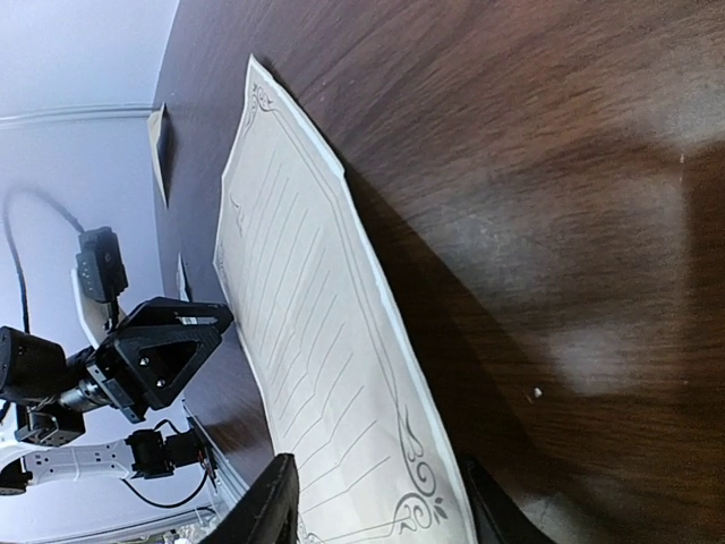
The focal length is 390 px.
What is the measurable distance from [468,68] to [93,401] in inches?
14.43

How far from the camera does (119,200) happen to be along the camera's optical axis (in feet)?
2.553

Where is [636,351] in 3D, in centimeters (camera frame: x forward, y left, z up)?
(6.4, -5.5, -1.7)

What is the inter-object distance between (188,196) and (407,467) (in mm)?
384

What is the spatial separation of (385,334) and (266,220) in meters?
0.113

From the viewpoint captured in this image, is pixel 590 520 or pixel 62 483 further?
pixel 62 483

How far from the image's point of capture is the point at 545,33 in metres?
0.069

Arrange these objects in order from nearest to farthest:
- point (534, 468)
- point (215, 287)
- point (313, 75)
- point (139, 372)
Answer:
point (534, 468) < point (313, 75) < point (139, 372) < point (215, 287)

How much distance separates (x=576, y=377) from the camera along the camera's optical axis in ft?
0.250

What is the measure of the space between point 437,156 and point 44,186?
3.199ft

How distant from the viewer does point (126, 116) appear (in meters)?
0.789

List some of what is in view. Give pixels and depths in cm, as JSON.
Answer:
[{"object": "letter", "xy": [305, 330], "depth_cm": 17.9}]

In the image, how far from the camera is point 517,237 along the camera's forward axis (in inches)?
3.38

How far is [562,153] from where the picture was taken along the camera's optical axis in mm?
73

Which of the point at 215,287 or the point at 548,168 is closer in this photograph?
the point at 548,168

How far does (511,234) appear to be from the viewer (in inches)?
3.43

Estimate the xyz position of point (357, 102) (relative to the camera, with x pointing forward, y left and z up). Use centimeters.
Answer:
(12.9, 0.4, 6.0)

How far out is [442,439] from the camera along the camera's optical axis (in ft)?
0.320
